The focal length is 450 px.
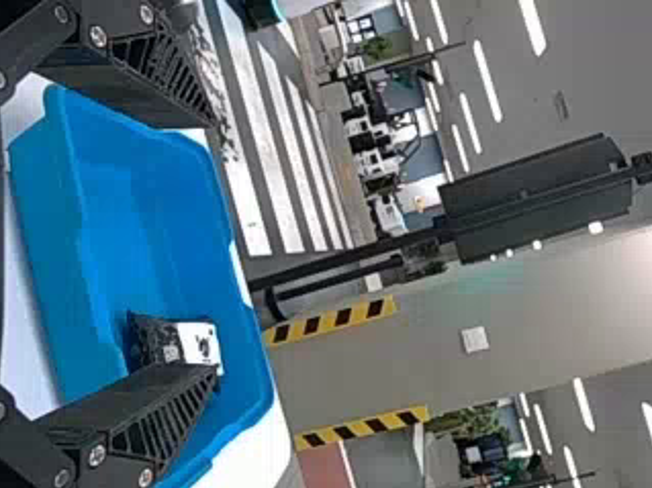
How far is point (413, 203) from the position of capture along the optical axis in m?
8.940

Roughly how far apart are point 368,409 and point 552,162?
163.6 cm

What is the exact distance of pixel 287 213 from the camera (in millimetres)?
3774

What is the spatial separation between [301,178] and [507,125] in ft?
11.511

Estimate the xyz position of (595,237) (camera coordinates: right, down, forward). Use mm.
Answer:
(1553, -36, 2395)

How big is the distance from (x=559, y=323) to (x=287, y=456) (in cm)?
203.2

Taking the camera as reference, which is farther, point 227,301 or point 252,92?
point 252,92

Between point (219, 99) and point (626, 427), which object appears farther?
point (626, 427)

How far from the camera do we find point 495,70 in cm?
614.6

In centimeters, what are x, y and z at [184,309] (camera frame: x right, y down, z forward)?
(-16.3, 7.7, 54.1)

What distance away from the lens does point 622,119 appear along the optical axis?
3048 mm

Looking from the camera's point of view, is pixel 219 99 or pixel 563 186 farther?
pixel 219 99

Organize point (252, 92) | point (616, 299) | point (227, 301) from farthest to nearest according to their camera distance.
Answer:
1. point (252, 92)
2. point (616, 299)
3. point (227, 301)

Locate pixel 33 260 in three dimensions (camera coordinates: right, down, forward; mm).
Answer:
(-216, 12, 355)

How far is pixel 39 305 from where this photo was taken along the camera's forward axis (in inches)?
14.24

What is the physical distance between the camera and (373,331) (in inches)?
98.06

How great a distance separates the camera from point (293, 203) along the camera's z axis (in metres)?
4.064

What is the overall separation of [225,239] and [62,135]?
24.1cm

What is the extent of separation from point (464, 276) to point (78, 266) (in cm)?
228.7

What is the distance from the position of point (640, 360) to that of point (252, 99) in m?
3.333

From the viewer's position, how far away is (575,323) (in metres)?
2.248

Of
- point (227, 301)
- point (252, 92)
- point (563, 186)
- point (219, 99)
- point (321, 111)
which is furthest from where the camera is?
point (321, 111)

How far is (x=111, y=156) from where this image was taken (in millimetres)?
472
